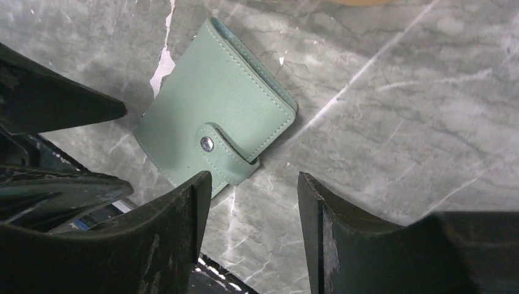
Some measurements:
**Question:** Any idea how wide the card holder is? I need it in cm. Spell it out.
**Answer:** Eight centimetres

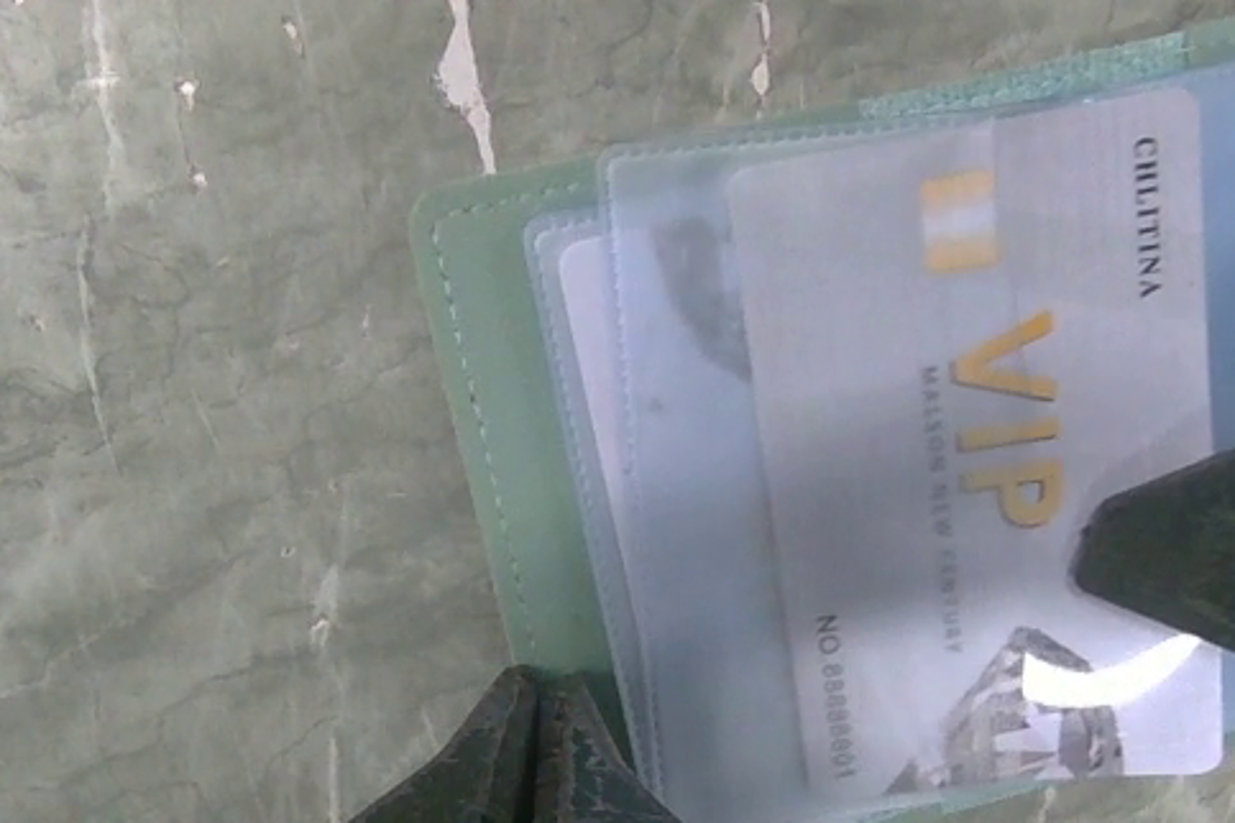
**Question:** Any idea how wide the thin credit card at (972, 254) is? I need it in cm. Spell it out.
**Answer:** Six centimetres

